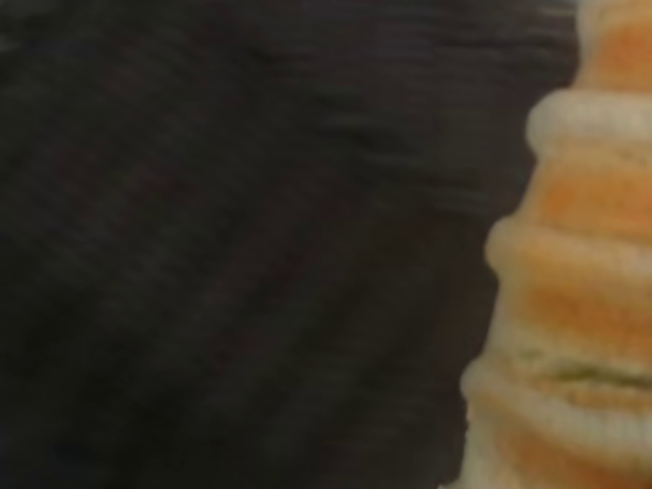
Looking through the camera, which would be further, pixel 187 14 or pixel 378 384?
pixel 187 14

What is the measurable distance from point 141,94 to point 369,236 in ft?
0.28

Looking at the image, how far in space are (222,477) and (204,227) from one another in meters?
0.08

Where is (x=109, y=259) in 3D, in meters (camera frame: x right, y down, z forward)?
(-0.067, 0.005, 0.333)

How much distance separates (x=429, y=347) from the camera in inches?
12.23

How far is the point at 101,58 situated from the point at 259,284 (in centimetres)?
8.9

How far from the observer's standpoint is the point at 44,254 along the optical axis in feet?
1.10

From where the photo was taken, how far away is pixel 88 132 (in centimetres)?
34.1

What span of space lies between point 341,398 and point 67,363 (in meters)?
0.09

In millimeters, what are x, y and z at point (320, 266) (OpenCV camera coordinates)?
(-2, 7, 321)

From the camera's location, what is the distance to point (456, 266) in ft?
1.03

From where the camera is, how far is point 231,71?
0.34 metres

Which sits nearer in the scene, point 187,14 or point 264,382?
point 264,382

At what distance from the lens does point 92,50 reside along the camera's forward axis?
0.34m

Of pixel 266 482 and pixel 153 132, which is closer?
pixel 266 482

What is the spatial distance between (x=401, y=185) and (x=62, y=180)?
10.8cm

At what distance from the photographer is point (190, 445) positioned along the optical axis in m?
0.32

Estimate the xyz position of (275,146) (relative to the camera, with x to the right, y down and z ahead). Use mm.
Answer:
(-16, -30, 330)

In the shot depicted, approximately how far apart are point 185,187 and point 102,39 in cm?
5.6

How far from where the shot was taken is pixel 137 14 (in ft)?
1.13

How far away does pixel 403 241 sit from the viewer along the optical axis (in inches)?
12.51
